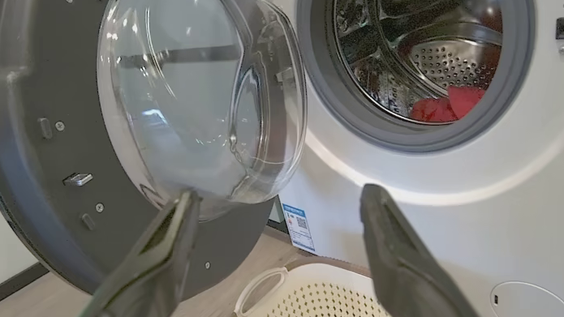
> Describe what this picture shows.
A two-fingered gripper is in front of a white front-loading washing machine with its door open, some red fabric inside and a perforated basket on the floor below.
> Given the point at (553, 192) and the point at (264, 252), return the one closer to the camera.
the point at (553, 192)
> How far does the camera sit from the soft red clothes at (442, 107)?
694 mm
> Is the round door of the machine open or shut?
The round door is open.
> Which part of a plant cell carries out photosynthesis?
Photosynthesis takes place in the chloroplasts.
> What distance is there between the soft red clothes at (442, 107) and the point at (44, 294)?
1045 mm
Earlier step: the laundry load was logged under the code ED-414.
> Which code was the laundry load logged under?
ED-414
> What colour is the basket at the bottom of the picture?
Cream
